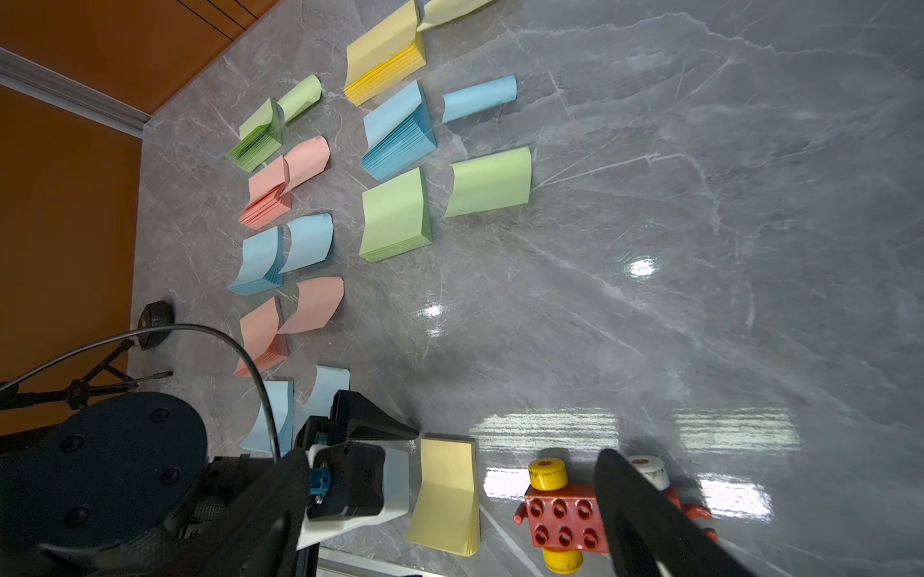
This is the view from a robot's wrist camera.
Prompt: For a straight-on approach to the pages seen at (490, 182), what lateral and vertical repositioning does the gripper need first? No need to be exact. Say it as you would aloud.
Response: right thirty-two millimetres / up thirty-two millimetres

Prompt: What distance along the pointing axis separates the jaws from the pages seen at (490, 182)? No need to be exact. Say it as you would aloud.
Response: two hundred thirty-seven millimetres

